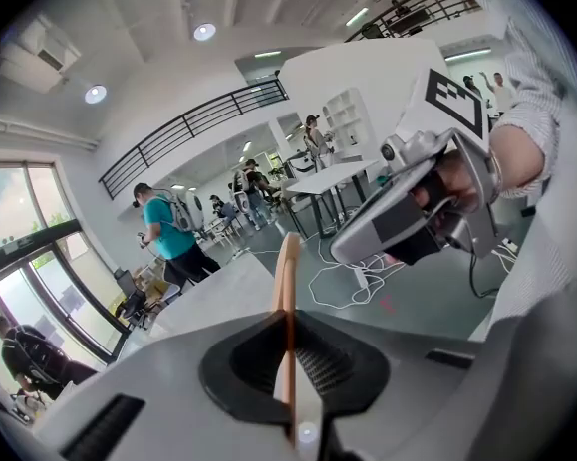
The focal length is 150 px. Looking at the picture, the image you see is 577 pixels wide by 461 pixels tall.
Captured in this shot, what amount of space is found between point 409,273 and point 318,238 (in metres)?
1.191

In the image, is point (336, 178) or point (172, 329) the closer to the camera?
point (172, 329)

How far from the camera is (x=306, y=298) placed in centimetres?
125.2

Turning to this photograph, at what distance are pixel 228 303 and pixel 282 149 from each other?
4.801 m

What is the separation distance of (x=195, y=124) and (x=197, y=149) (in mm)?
776

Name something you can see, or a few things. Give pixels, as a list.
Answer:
- hanger (288, 272)
- teal shirt (163, 226)

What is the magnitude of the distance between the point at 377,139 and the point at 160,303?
5.675 m

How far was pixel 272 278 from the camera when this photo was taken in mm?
471

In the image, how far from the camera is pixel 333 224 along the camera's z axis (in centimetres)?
213.4

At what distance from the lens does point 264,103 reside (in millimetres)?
3895

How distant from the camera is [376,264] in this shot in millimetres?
1231

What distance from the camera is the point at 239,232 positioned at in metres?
4.039

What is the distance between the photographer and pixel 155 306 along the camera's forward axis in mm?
2316

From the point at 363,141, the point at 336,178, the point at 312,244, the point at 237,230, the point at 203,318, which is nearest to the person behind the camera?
the point at 203,318

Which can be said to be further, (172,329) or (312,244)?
(312,244)

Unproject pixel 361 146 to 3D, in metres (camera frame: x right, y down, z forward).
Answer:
(1.608, -1.865, 2.938)

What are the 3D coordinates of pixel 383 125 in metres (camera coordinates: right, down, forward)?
(1.851, -2.066, 2.354)

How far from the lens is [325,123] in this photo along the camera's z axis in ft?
11.007
